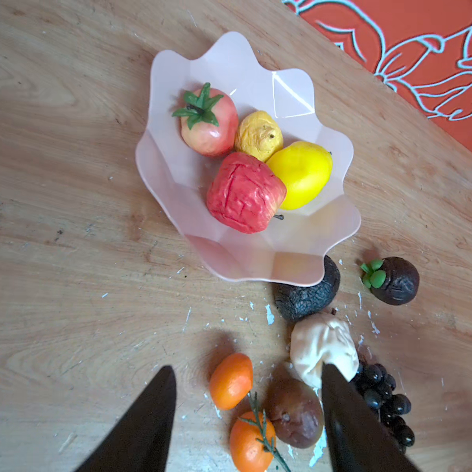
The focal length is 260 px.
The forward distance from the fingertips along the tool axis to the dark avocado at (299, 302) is 0.148 metres.
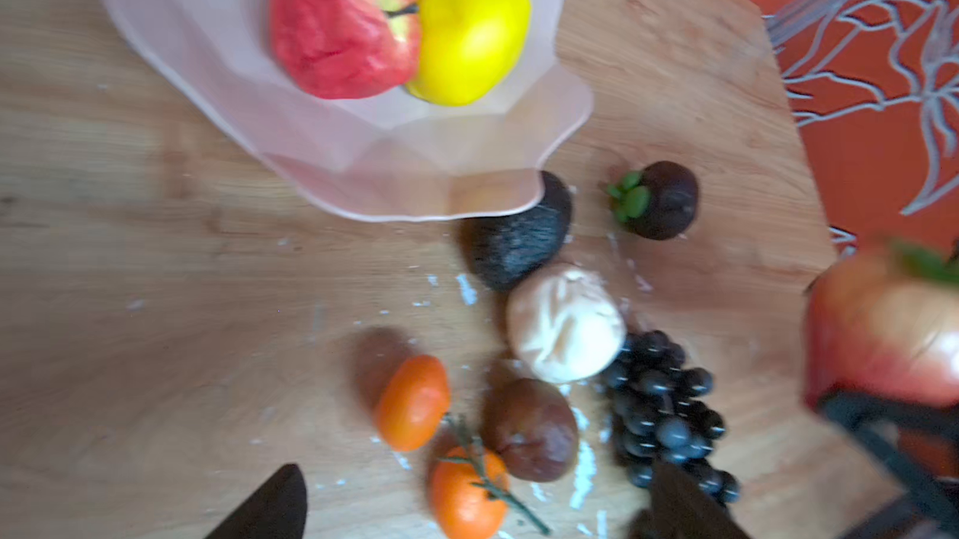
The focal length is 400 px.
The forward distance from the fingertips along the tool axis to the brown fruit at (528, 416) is 0.089 metres.
